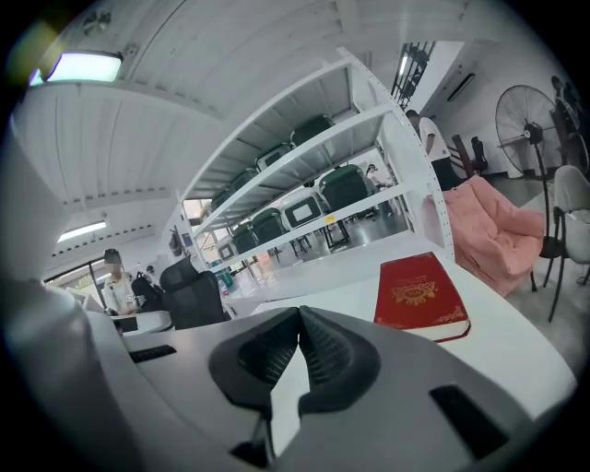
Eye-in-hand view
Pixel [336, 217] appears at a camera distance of 74.6 centimetres.
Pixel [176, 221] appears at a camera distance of 375.7 centimetres.
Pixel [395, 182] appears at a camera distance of 107.5 centimetres.
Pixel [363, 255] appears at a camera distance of 110.7 centimetres.
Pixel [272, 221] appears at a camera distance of 109.1 centimetres.
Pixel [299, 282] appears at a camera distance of 114.2 centimetres.
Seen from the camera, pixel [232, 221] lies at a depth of 166.9 centimetres.
